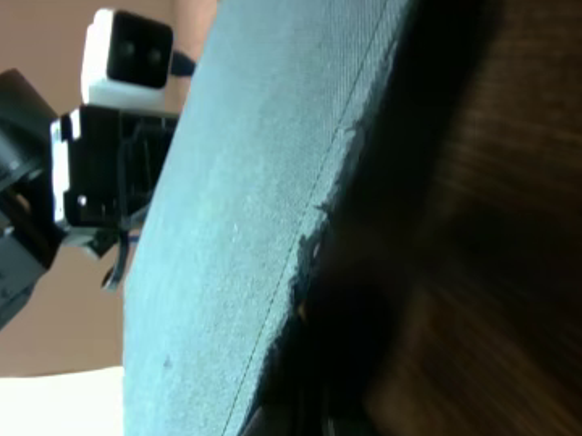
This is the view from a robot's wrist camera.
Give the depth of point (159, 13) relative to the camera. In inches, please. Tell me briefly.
Seen from the camera, point (159, 13) lies at a depth of 30.2in.
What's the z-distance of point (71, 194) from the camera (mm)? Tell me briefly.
Along the camera's viewing axis, point (71, 194) is 285mm out.
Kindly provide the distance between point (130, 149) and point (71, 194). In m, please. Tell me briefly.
A string stretched from point (130, 149) to point (71, 194) would measure 0.039m.
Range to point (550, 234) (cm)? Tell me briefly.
Point (550, 234) has a depth from the camera of 9.5cm.
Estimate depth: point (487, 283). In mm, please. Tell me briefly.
Looking through the camera, point (487, 283) is about 114mm away.
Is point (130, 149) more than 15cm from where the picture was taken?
yes
